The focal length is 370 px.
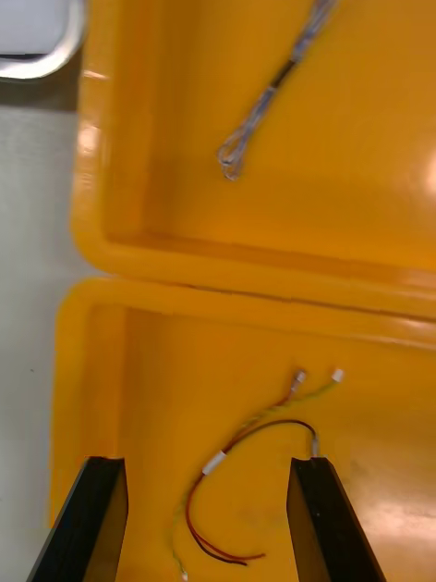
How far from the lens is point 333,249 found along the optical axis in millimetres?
240

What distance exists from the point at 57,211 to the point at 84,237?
79mm

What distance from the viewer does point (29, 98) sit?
0.235m

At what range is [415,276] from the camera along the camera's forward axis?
0.721 ft

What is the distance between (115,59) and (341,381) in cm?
23.3

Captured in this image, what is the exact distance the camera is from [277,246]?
9.52 inches

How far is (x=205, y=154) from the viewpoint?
0.768 ft

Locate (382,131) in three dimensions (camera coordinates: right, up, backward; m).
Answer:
(0.102, 0.098, -0.226)

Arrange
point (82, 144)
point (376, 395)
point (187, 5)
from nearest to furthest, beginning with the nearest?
point (82, 144), point (187, 5), point (376, 395)

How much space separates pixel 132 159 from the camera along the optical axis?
0.221 metres

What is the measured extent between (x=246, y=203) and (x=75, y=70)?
0.458ft

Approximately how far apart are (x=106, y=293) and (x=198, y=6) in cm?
18.4

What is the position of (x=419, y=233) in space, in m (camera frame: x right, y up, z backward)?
(0.130, 0.037, -0.236)

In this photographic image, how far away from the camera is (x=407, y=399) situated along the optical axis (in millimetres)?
254

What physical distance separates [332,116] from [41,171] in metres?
0.193

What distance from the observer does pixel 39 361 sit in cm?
26.1

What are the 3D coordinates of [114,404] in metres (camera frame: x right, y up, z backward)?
(-0.075, -0.082, -0.262)

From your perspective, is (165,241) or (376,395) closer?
(165,241)

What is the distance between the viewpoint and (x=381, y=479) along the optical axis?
264mm

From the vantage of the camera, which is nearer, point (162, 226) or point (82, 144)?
point (82, 144)

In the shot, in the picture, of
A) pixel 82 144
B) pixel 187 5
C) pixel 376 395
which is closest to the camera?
pixel 82 144

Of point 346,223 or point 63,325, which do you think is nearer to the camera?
point 63,325

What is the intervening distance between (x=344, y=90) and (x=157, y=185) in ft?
0.426
